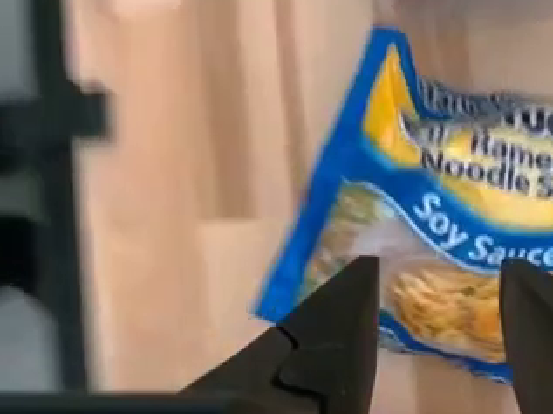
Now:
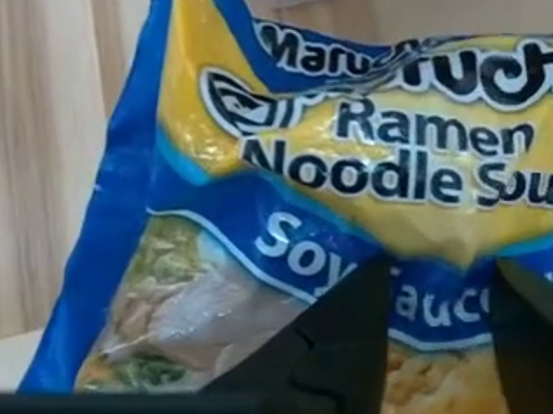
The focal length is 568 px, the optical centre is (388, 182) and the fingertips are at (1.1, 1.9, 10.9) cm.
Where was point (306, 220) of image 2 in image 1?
[443, 199]
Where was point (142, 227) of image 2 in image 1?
[338, 189]
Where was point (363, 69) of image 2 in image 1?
[471, 110]
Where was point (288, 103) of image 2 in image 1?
[440, 130]
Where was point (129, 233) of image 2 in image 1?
[331, 191]
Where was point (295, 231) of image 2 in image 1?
[436, 206]
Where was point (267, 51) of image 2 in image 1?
[421, 96]
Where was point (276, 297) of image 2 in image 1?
[420, 243]
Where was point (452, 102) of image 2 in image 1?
[530, 139]
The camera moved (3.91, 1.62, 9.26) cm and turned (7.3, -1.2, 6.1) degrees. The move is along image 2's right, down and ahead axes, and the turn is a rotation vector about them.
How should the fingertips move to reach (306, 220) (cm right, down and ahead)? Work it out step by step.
Same point in image 1: (443, 199)
Lens distortion: small
Without the rotation = (443, 199) rotated by (-7.3, 1.2, -6.1) degrees = (461, 265)
Shift in x = 461 - 306 = 155 px
Pixels from centre = 461 - 388 = 73 px
Depth = (focal length × move right - pixels from centre × move ahead) / shift = (568 × 3.91 - 73 × 9.26) / 155 = (2220.88 - 675.98) / 155 = 1544.9 / 155 = 10.0 cm
Right of the camera = (x - centre x) × depth / focal length = (306 - 388) × 10.0 / 568 = -1.4 cm
Down from the camera = (y - centre y) × depth / focal length = (220 - 182) × 10.0 / 568 = 0.7 cm
Offset = (right, down, depth) - fingertips = (-1.4, 0.7, 10.0) - (1.1, 1.9, 10.9) = (-2.5, -1.2, -0.9) cm
Would closing now pinch that exact spot? maybe
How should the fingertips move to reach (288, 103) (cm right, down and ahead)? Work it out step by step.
Same point in image 1: (440, 130)
Lens distortion: small
Without the rotation = (440, 130) rotated by (-7.3, 1.2, -6.1) degrees = (450, 197)
Shift in x = 450 - 288 = 162 px
Pixels from centre = 450 - 388 = 62 px
Depth = (focal length × move right - pixels from centre × move ahead) / shift = (568 × 3.91 - 62 × 9.26) / 162 = (2220.88 - 574.12) / 162 = 1646.76 / 162 = 10.2 cm
Right of the camera = (x - centre x) × depth / focal length = (288 - 388) × 10.2 / 568 = -1.8 cm
Down from the camera = (y - centre y) × depth / focal length = (103 - 182) × 10.2 / 568 = -1.4 cm
Offset = (right, down, depth) - fingertips = (-1.8, -1.4, 10.2) - (1.1, 1.9, 10.9) = (-2.9, -3.3, -0.7) cm
Would closing now pinch that exact spot? no
